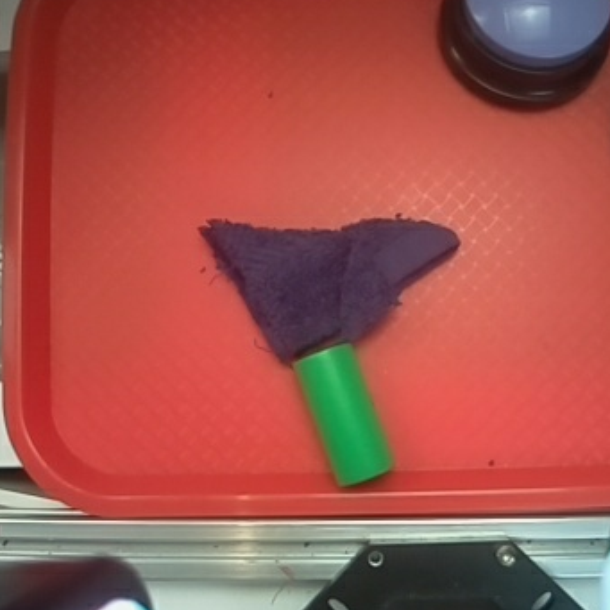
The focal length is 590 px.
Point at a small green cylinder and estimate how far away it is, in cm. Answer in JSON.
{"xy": [342, 417], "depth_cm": 26.4}
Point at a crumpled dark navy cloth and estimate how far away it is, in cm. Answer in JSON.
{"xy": [328, 276], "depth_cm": 27.1}
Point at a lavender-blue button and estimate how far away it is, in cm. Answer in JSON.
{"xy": [533, 13], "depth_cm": 26.0}
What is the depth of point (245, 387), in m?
0.29
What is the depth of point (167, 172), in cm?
28.9
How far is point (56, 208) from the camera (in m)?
0.29
